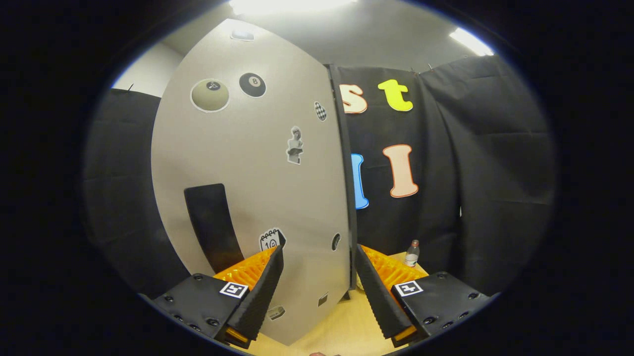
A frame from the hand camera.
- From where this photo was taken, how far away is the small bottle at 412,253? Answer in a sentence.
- The camera sees the small bottle at 412,253 at a depth of 0.502 meters.
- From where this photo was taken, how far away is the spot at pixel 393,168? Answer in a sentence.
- The camera sees the spot at pixel 393,168 at a depth of 0.711 meters.
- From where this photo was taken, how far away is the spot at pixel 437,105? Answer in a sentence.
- The camera sees the spot at pixel 437,105 at a depth of 0.606 meters.
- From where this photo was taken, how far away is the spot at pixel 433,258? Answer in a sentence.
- The camera sees the spot at pixel 433,258 at a depth of 0.689 meters.
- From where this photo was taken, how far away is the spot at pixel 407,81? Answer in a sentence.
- The camera sees the spot at pixel 407,81 at a depth of 0.644 meters.
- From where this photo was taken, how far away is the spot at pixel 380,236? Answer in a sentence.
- The camera sees the spot at pixel 380,236 at a depth of 0.750 meters.
